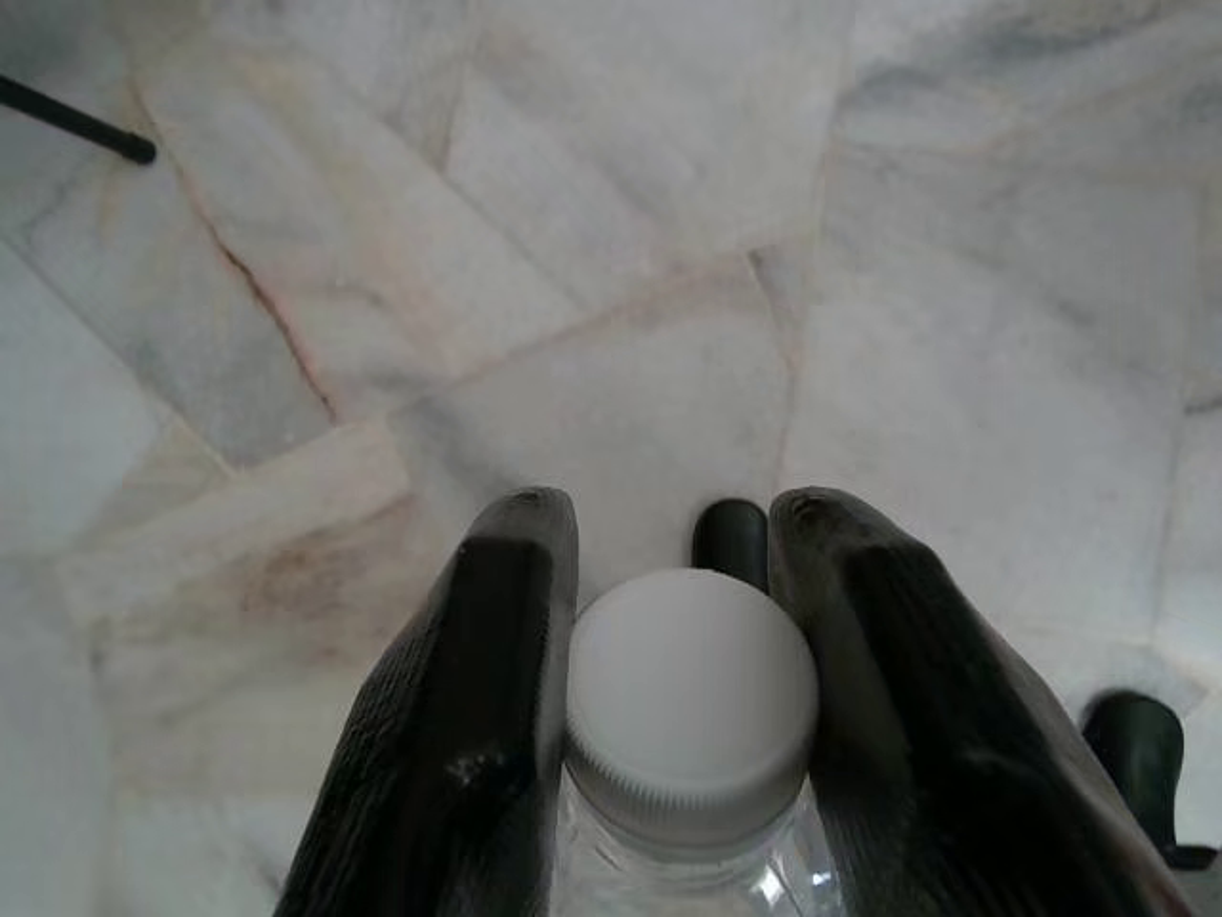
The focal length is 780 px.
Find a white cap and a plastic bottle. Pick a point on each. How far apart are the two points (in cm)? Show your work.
White cap: pixel (694, 692), depth ≈ 7.8 cm
Plastic bottle: pixel (690, 816), depth ≈ 7.2 cm
Gap across the image ≈ 1.0 cm
Depth gap = 7.8 − 7.2 = 0.6 cm
Straight-line distance = √(gap across the image² + depth gap²) = √(1.0² + 0.6²) = 1.2 cm
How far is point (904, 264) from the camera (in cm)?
65.4
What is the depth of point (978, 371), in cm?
63.7
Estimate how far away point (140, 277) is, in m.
0.760
